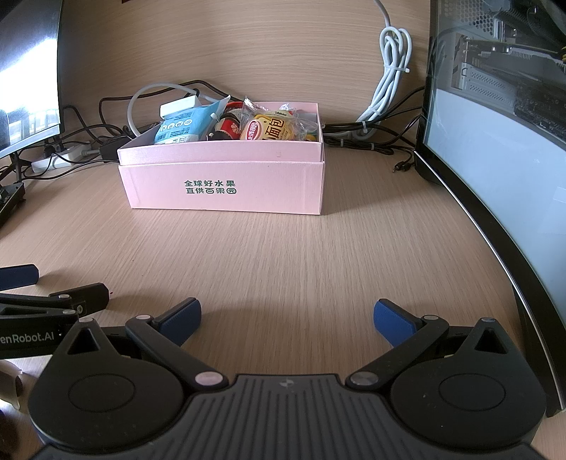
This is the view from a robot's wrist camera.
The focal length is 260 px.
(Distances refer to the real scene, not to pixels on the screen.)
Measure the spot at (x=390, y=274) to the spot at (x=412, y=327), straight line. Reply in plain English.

The distance from the spot at (x=390, y=274) to the spot at (x=412, y=327) is 9 centimeters.

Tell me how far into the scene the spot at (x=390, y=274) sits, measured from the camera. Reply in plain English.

The camera sees the spot at (x=390, y=274) at a depth of 18 centimeters.

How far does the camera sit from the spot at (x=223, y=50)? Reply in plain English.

The spot at (x=223, y=50) appears at a camera distance of 35 centimeters.

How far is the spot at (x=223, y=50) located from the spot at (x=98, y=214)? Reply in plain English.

Going straight from the spot at (x=223, y=50) to the spot at (x=98, y=214) covers 32 centimeters.

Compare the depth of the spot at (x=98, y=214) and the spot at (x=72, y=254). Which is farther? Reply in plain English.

Depth comparison of the spot at (x=98, y=214) and the spot at (x=72, y=254): the farther is the spot at (x=98, y=214).

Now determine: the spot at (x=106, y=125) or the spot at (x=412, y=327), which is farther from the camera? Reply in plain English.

Of the spot at (x=106, y=125) and the spot at (x=412, y=327), the one with the larger depth is the spot at (x=106, y=125).

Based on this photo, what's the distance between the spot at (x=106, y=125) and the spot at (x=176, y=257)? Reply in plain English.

The distance from the spot at (x=106, y=125) to the spot at (x=176, y=257) is 46 centimeters.

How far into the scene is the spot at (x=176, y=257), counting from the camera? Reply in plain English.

Seen from the camera, the spot at (x=176, y=257) lies at a depth of 19 centimeters.

